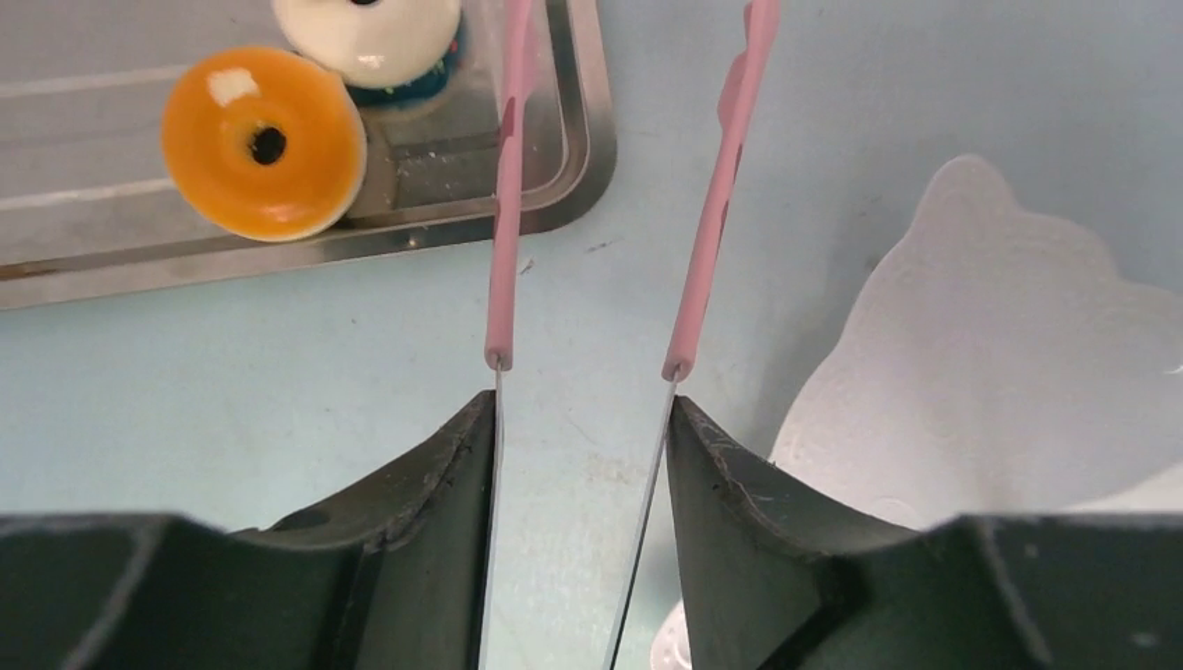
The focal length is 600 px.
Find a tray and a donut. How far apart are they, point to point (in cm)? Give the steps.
Tray: pixel (105, 236), depth ≈ 23.6 cm
Donut: pixel (260, 124), depth ≈ 21.5 cm
Offset across the image ≈ 8.3 cm
Depth offset = 23.6 - 21.5 = 2.1 cm
Total distance = √(offset across the image² + depth offset²) = √(8.3² + 2.1²) = 8.6 cm
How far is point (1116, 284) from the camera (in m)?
0.263
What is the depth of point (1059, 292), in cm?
26.2
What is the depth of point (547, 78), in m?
0.250
